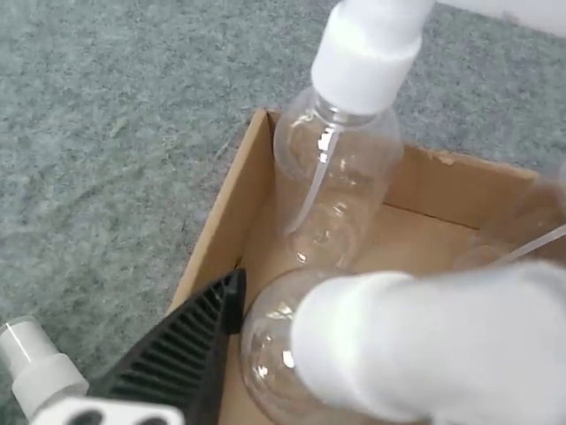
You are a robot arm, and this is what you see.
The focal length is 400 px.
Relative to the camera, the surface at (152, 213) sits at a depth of 24.1 cm.
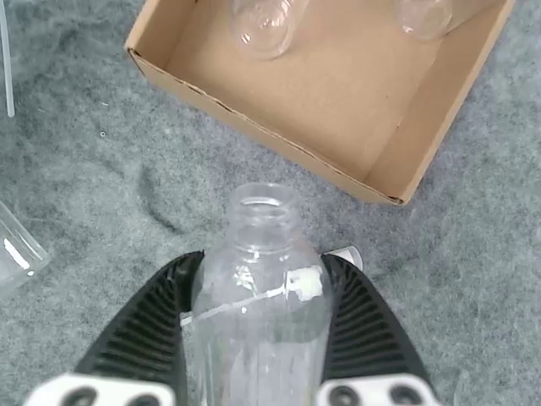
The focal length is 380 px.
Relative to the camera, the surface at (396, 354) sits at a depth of 8.6 cm.
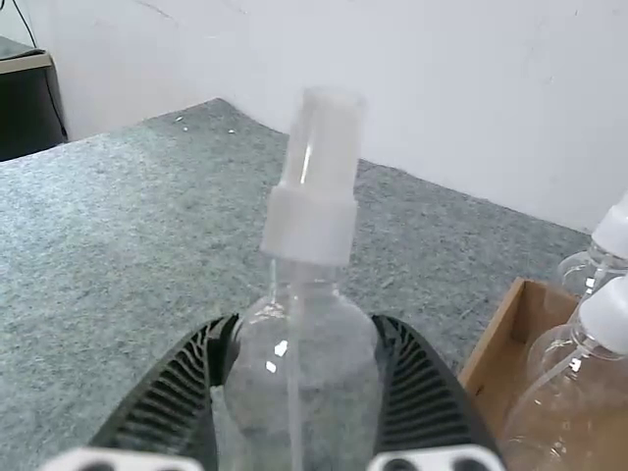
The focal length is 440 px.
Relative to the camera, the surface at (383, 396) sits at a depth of 9.5 cm.
